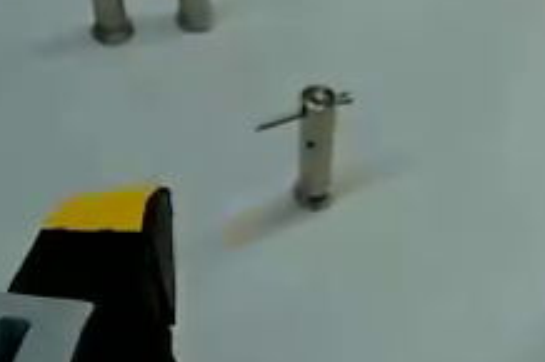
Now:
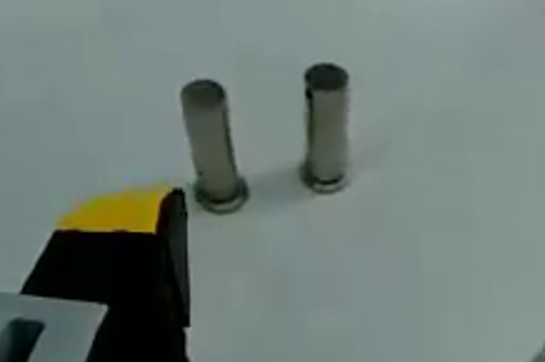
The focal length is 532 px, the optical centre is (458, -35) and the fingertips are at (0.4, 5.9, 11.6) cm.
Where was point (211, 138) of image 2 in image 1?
out of view
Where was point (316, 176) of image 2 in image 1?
[188, 19]
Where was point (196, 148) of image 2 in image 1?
out of view
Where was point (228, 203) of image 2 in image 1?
[116, 35]
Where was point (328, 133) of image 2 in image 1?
out of view
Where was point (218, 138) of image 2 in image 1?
out of view
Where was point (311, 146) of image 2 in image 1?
out of view
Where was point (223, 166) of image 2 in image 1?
[114, 5]
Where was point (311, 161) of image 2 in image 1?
[184, 6]
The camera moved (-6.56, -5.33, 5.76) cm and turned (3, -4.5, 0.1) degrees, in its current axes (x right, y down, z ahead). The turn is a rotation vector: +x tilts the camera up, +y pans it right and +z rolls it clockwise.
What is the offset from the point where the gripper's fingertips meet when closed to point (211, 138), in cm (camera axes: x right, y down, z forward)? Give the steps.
Same point in image 1: out of view, so can't triangulate
Depth ~ 18.9 cm
Right of the camera ~ -9.9 cm
Down from the camera ~ 7.0 cm
From the fingertips = (right, down, depth) - fingertips = (-9.9, 7.0, 18.9) - (0.4, 5.9, 11.6) = (-10.3, 1.1, 7.3) cm
Would closing now pinch that exact spot? no
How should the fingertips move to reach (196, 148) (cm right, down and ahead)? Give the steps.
Same point in image 1: out of view, so can't triangulate
Depth ~ 19.0 cm
Right of the camera ~ -10.8 cm
Down from the camera ~ 7.5 cm
From the fingertips = (right, down, depth) - fingertips = (-10.8, 7.5, 19.0) - (0.4, 5.9, 11.6) = (-11.2, 1.6, 7.4) cm
Would closing now pinch that exact spot? no
